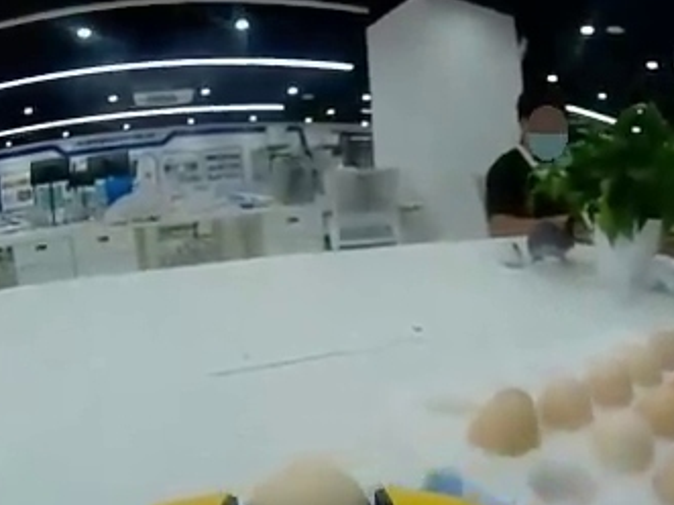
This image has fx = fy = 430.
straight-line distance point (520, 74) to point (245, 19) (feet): 9
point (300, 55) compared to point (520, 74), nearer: point (520, 74)
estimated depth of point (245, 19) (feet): 13
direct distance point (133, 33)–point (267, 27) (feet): 5
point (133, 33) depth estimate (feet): 13
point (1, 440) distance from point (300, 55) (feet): 17
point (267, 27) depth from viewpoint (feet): 14
